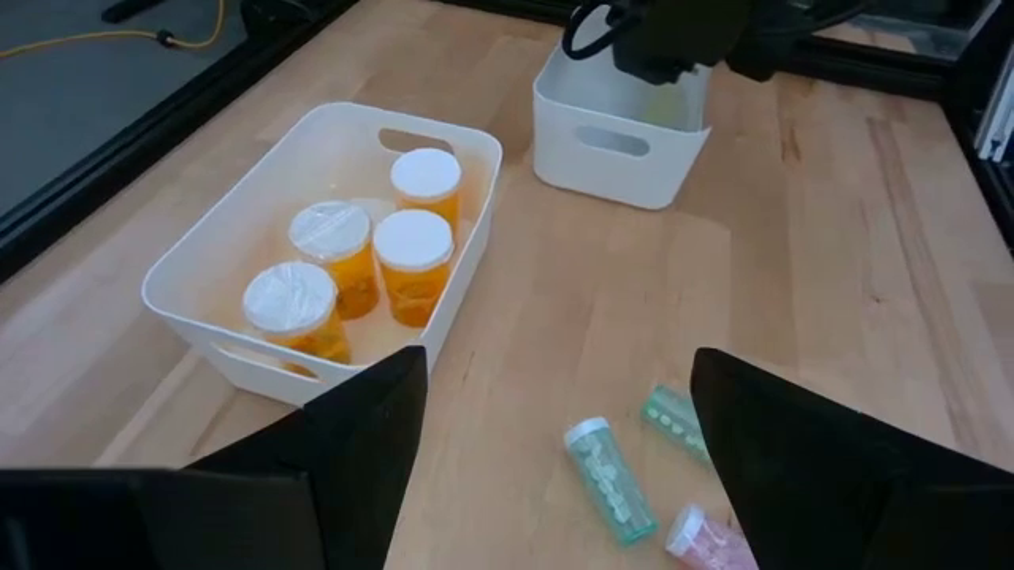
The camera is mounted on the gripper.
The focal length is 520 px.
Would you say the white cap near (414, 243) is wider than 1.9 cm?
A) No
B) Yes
B
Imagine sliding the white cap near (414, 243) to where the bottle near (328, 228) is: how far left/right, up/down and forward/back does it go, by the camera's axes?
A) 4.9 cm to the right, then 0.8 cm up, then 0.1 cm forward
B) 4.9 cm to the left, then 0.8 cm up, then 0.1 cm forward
B
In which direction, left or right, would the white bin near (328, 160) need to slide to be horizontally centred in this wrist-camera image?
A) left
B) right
B
